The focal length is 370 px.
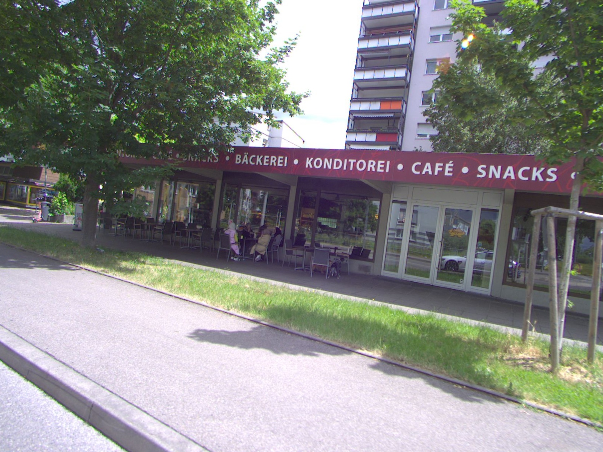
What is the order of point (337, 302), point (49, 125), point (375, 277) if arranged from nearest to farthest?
point (337, 302) < point (49, 125) < point (375, 277)

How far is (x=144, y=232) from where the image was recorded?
1748 cm

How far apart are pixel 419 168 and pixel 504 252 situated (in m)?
3.91

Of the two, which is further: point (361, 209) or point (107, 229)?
point (107, 229)

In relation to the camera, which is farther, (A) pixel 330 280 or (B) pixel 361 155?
(A) pixel 330 280

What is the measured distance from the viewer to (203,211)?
848 inches

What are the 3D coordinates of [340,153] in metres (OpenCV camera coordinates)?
(1.09, -1.89, 10.14)

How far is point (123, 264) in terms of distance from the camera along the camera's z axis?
888cm

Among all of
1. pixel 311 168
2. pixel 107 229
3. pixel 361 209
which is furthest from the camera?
pixel 107 229

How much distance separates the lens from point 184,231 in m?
15.3

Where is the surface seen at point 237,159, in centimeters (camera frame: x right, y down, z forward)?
(-199, -199, 1184)

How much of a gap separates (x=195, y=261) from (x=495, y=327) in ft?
29.1

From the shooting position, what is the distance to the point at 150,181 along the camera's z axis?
853cm

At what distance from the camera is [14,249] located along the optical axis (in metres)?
9.66

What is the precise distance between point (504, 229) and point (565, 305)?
6.48 m

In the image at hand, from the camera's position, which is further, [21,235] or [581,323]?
[21,235]

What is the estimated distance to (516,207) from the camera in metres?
10.5

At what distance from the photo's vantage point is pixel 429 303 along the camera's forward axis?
8934 millimetres

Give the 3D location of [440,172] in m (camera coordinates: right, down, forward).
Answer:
(3.36, -1.24, 8.85)

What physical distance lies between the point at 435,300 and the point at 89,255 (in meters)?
8.65

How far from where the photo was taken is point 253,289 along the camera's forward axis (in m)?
8.29

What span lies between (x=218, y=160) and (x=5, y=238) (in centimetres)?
648

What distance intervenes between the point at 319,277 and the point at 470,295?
4.48 m
